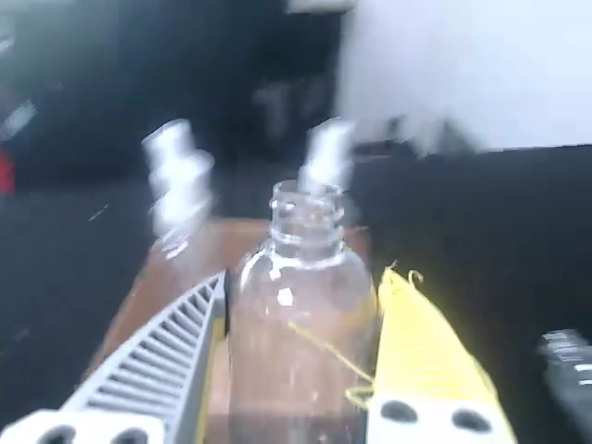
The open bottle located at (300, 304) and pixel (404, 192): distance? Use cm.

around 42.3 cm

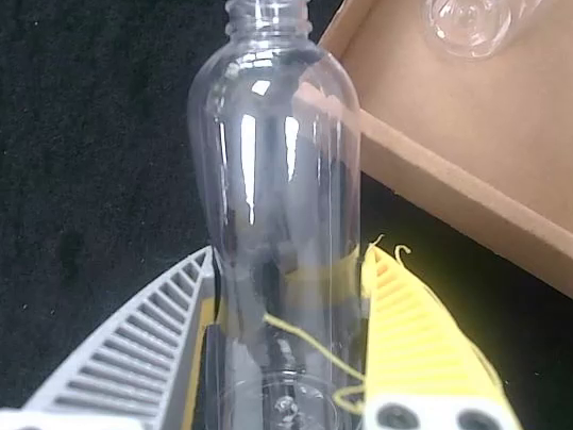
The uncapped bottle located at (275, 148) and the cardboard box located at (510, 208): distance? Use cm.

around 8.2 cm

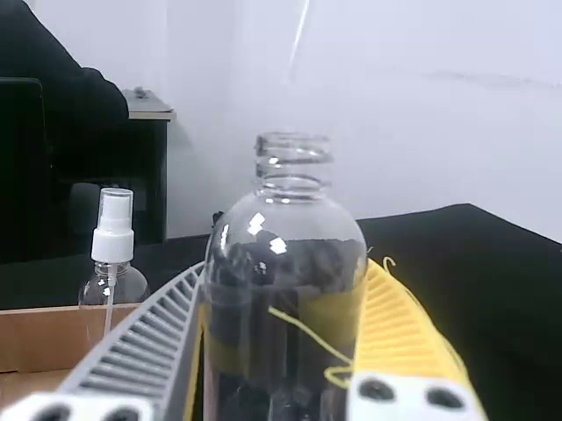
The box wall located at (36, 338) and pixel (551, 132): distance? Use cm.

around 67.5 cm

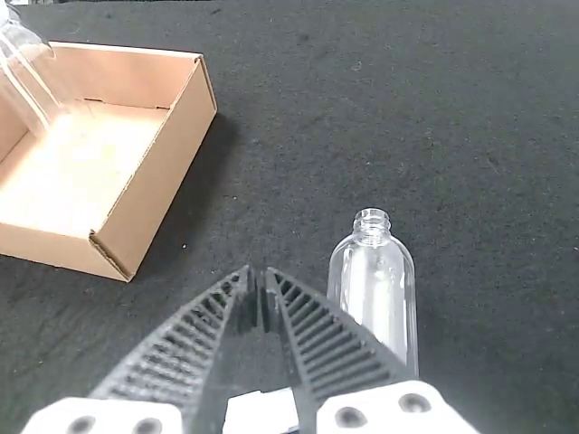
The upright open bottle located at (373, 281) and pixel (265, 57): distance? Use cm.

around 23.9 cm

